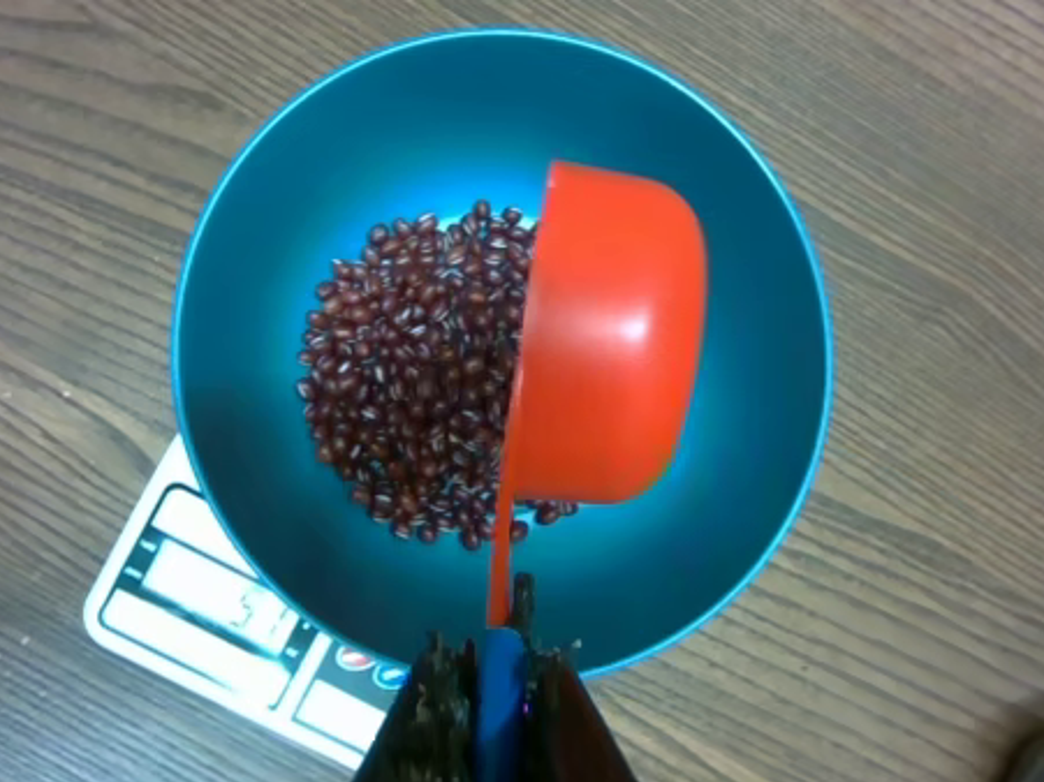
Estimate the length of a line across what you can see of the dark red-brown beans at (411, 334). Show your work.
Real span: about 9.9 cm
Endpoints: (384, 521), (429, 217)
Apparent span = sqrt((429 - 384)^2 + (521 - 217)^2) = 307 px
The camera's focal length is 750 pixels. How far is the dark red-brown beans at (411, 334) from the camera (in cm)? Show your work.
Depth = focal length * real span / apparent span = 750 * 9.9 / 307 = 24.2 cm
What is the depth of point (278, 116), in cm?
18.2
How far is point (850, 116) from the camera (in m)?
0.32
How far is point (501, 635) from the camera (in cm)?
8.8
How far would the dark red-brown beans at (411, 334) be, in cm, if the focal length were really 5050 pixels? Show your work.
Depth = focal length * real span / apparent span = 5050 * 9.9 / 307 = 162.9 cm
